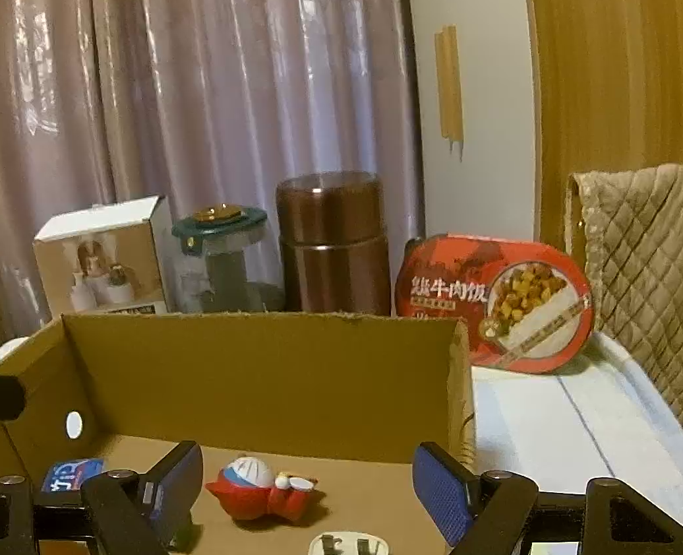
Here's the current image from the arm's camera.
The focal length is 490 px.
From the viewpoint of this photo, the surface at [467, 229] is 920 mm away.
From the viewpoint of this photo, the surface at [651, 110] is 514 mm away.
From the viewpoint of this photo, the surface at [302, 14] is 1182 mm away.
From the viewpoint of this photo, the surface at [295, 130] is 1300 mm away.
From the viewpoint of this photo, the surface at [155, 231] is 468 mm away.
